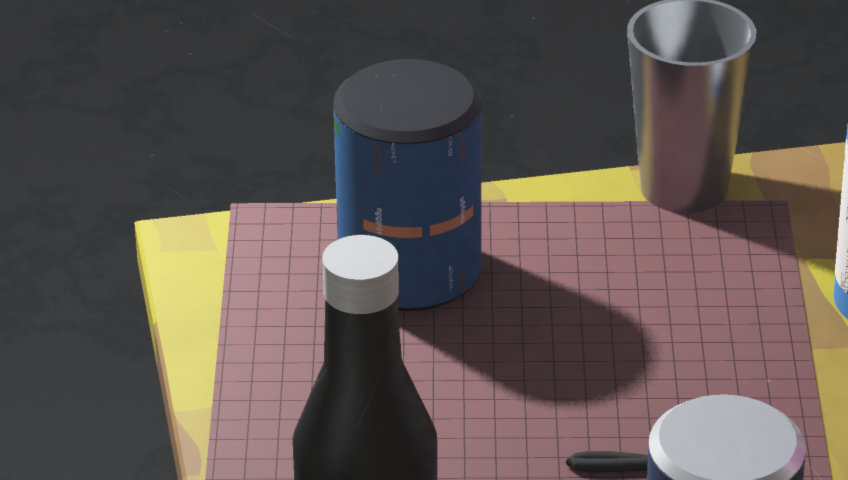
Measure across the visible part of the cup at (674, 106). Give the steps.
Actual size ≈ 5.6 cm
Opposite edges: (634, 106), (742, 106)
Apparent size = 742 - 634 = 108 px
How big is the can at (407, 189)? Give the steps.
Actual size ≈ 12.7 cm
Opposite edges: (407, 59), (407, 310)
Apparent size = 310 - 59 = 251 px
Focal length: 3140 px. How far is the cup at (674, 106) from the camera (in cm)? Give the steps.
Depth = focal length * actual size / apparent size = 3140 * 5.6 / 108 = 162.8 cm
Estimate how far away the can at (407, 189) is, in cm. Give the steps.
Depth = focal length * actual size / apparent size = 3140 * 12.7 / 251 = 158.9 cm
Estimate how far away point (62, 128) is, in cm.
305.4
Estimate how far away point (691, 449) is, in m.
1.316
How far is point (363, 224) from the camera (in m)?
1.572
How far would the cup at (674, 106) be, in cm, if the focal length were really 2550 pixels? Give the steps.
Depth = focal length * actual size / apparent size = 2550 * 5.6 / 108 = 132.2 cm
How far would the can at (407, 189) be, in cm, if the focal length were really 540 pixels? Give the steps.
Depth = focal length * actual size / apparent size = 540 * 12.7 / 251 = 27.3 cm
